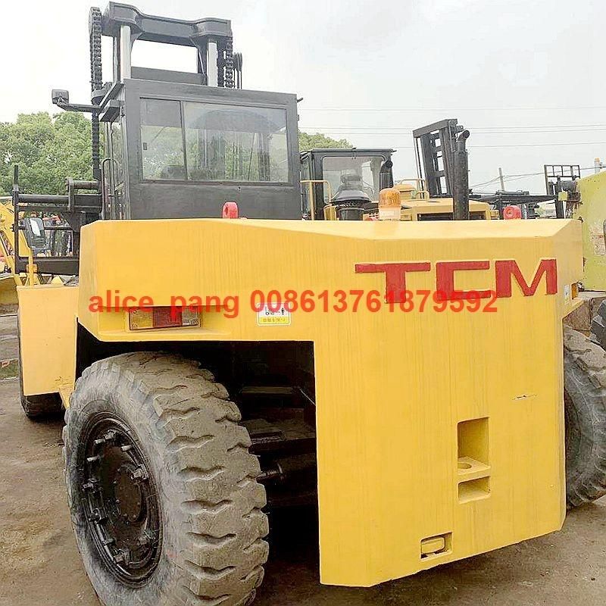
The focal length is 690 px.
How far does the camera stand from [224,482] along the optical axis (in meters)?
2.43

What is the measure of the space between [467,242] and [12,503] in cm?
349

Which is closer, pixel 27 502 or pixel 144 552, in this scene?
pixel 144 552

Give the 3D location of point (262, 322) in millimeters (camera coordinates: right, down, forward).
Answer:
(-146, 70, 2506)

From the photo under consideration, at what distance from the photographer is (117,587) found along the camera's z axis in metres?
2.87

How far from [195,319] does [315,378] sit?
0.55 meters

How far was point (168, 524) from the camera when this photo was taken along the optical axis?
8.15 feet

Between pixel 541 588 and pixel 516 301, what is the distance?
1374 mm

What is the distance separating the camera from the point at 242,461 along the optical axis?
2.49m

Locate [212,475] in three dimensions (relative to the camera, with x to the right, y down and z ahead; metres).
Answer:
(-0.32, 0.60, 2.42)

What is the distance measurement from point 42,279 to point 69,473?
5364 millimetres

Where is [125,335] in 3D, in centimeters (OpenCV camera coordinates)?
(-68, 13, 266)

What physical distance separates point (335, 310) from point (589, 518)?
2.40 m

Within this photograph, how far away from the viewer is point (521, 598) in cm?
301

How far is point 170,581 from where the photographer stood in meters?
2.51

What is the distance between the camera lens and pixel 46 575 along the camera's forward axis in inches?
135

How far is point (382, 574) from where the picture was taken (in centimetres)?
241

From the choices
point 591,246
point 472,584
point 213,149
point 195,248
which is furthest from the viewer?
point 591,246

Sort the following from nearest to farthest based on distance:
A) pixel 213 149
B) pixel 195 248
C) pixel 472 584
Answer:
pixel 195 248 → pixel 472 584 → pixel 213 149

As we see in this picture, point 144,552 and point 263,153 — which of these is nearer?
point 144,552

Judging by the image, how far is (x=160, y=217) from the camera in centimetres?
413

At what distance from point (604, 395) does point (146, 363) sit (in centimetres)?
250

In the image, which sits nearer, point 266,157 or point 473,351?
point 473,351
